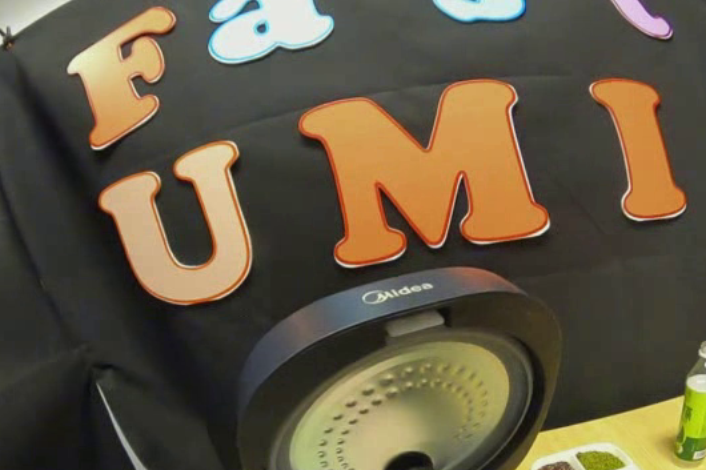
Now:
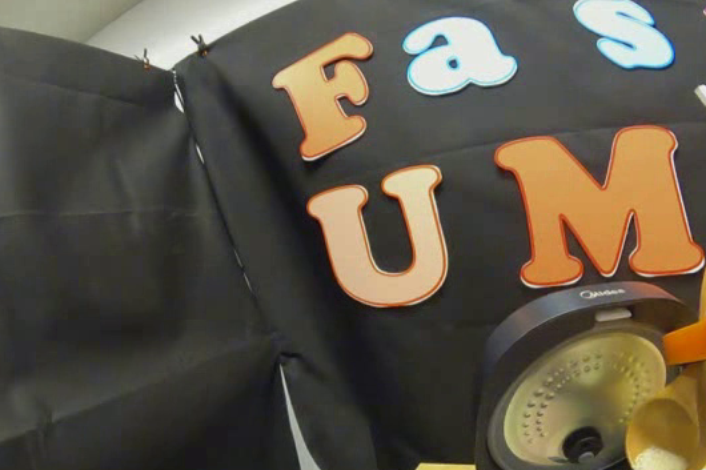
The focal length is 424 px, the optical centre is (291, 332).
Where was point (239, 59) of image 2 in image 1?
[40, 47]
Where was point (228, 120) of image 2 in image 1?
[24, 115]
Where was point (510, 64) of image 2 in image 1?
[326, 23]
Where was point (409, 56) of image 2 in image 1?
[214, 25]
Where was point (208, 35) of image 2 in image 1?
[15, 26]
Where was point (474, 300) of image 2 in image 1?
[285, 287]
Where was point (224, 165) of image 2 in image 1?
[18, 165]
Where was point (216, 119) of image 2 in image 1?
[12, 115]
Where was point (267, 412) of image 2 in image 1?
[88, 431]
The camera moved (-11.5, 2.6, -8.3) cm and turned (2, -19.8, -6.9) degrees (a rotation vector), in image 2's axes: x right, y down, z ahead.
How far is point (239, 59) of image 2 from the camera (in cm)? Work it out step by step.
Same point in image 1: (40, 47)
Lens distortion: too large to triangulate
Depth ~ 98.6 cm
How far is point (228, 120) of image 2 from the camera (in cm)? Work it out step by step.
Same point in image 1: (24, 115)
Lens distortion: too large to triangulate
Depth ~ 105.3 cm
